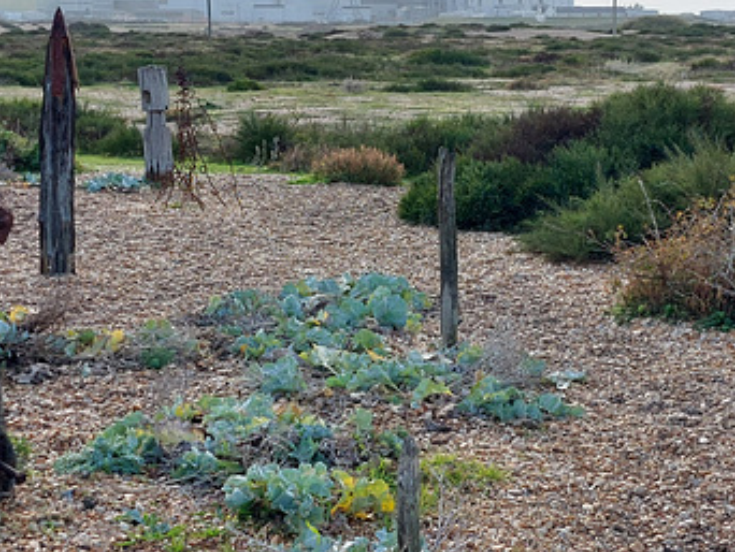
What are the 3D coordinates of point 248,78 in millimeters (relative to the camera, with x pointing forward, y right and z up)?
(39308, -3318, 5516)

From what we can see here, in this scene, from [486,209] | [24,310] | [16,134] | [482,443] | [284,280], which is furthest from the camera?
[16,134]

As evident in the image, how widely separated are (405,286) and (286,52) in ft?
149

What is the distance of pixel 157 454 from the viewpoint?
5974 millimetres

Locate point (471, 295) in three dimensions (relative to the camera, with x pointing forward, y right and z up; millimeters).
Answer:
(10080, 750, -139)

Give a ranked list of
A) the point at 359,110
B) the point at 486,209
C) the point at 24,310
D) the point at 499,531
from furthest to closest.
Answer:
1. the point at 359,110
2. the point at 486,209
3. the point at 24,310
4. the point at 499,531

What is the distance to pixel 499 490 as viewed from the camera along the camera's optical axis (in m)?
5.76

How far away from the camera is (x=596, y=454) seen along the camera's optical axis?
638cm

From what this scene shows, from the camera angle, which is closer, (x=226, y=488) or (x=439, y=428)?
(x=226, y=488)

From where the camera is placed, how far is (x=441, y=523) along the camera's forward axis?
451cm

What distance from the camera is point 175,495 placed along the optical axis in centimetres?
557

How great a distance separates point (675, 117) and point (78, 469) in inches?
376

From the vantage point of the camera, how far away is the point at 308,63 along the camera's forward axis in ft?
145

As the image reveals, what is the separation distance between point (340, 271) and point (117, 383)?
142 inches

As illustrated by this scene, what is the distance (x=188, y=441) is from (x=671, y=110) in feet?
30.1

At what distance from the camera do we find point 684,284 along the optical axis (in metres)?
9.07

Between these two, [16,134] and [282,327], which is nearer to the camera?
[282,327]

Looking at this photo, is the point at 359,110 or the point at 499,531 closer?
the point at 499,531

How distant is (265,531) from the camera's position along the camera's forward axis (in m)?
5.12

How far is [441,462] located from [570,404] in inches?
53.2

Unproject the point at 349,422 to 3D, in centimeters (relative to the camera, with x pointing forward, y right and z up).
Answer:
(624, -8, -65)

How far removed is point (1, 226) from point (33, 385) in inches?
76.9

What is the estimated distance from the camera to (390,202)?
14.7 m
